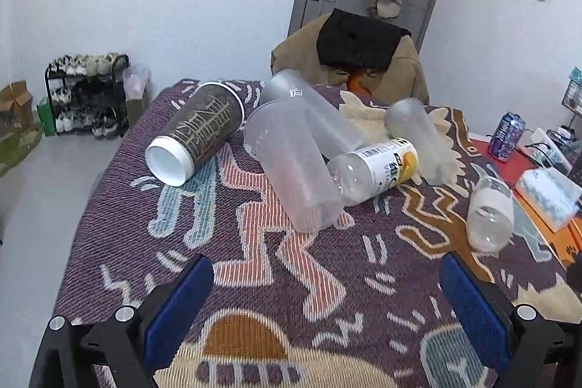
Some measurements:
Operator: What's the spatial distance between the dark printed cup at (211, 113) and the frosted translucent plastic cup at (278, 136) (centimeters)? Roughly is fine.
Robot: Approximately 9 cm.
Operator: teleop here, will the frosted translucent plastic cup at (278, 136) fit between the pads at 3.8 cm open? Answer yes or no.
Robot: No.
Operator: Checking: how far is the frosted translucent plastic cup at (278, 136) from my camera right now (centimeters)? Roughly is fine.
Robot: Approximately 32 cm.
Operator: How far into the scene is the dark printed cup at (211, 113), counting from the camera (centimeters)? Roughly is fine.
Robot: Approximately 32 cm.
